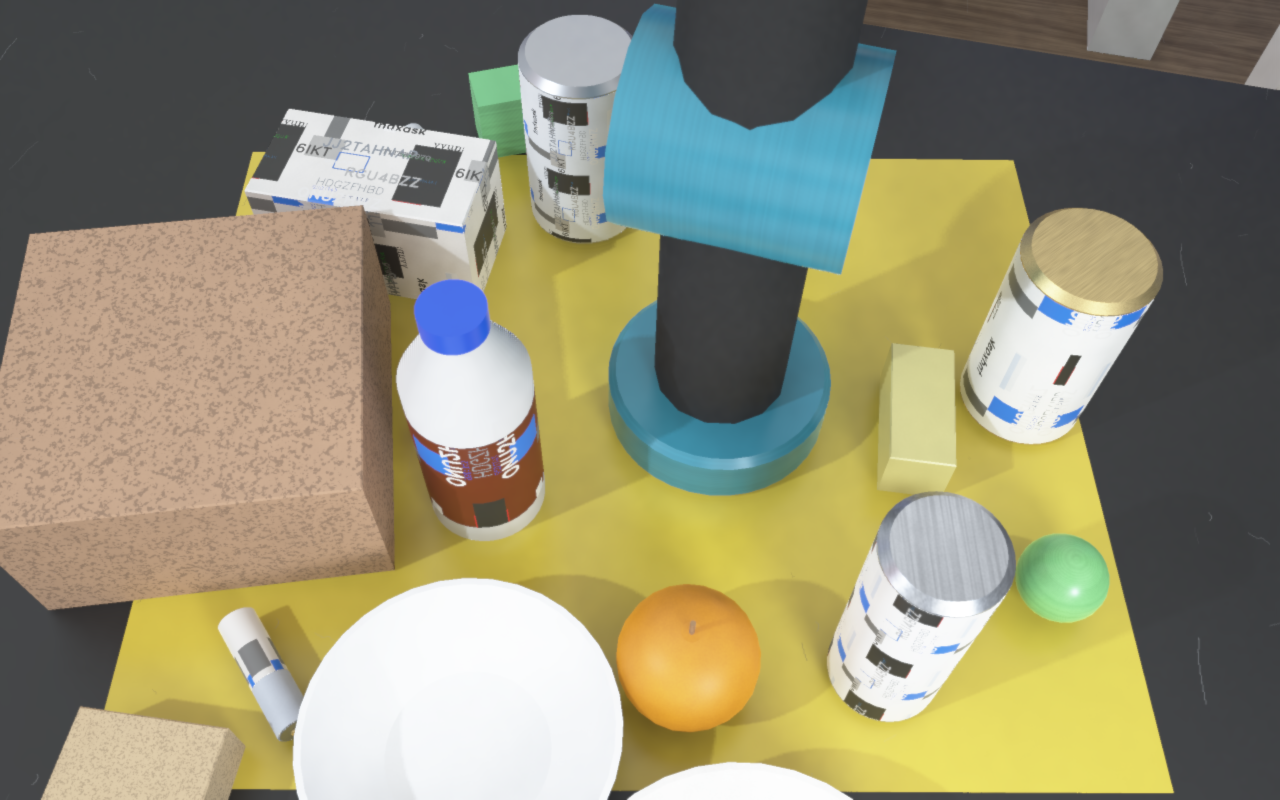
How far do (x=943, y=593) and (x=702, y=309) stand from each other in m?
0.164

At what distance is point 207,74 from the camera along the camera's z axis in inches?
30.10

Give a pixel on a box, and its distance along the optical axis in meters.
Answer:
(398,189), 0.609 meters

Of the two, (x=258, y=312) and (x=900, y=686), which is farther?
(x=258, y=312)

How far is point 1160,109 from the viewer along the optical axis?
2.490 feet

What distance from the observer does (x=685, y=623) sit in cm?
48.8

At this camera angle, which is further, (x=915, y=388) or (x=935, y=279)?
(x=935, y=279)

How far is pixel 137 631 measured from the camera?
0.545 metres

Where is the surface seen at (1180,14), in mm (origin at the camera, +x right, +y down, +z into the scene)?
(1067, -761, 2218)

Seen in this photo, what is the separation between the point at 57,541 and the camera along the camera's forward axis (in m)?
0.496

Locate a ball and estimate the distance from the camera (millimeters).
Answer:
[1062, 578], 525 millimeters

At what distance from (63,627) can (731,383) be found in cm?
34.6

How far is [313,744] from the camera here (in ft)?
1.594

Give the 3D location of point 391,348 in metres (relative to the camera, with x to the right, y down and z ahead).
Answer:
(-0.142, -0.029, 0.640)

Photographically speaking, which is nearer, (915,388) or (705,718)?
(705,718)

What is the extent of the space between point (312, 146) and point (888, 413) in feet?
1.142

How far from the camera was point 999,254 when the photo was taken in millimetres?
686

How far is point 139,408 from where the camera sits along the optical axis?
515mm

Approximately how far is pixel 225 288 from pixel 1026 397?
406 mm
